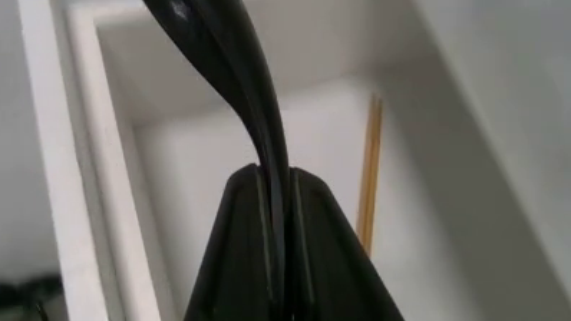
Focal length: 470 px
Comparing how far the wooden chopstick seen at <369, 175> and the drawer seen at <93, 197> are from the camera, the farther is the wooden chopstick.
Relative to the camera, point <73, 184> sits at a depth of 9.0 inches.
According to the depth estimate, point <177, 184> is 15.9 inches from the camera.
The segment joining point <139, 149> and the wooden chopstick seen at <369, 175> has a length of 8.2 inches.
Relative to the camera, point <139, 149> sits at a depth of 16.1 inches.
